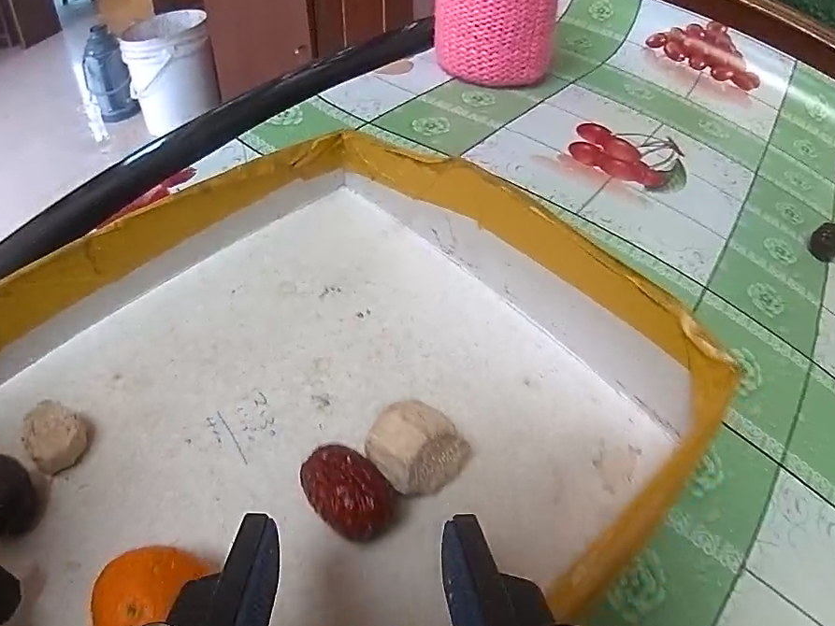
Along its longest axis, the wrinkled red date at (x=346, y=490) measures 2.8 cm.
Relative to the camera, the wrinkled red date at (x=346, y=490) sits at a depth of 15.0 cm.
